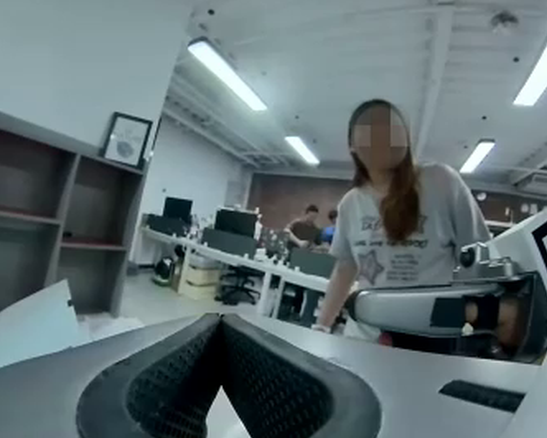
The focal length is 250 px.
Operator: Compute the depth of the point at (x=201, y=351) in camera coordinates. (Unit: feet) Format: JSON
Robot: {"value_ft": 0.3}
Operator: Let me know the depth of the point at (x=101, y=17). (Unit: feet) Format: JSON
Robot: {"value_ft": 1.9}
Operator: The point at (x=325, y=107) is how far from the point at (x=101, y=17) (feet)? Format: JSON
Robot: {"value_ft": 10.2}
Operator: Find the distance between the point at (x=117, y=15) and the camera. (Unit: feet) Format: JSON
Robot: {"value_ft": 2.1}
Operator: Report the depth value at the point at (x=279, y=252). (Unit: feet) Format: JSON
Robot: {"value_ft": 9.8}
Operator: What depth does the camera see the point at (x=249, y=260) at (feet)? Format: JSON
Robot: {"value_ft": 9.4}
